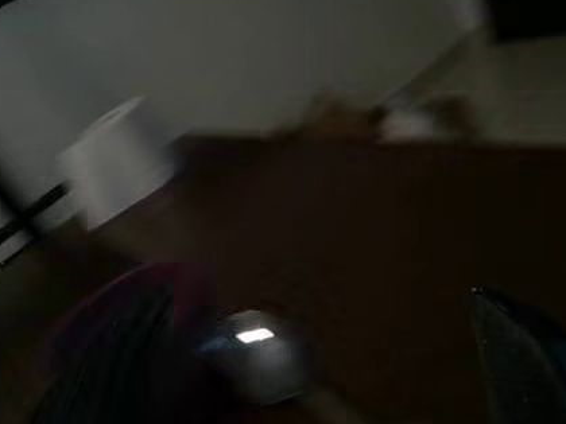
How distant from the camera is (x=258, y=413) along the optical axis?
0.212 m

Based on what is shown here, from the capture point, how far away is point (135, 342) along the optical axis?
0.080m

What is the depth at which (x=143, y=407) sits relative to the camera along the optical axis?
3.05 inches

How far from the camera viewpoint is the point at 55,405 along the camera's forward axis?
66mm

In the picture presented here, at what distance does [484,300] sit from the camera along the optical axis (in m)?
0.097

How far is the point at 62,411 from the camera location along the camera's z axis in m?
0.066

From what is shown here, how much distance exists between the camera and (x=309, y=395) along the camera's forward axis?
0.208m

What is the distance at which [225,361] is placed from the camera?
0.229 meters

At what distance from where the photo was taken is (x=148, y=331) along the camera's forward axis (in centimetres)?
8.5
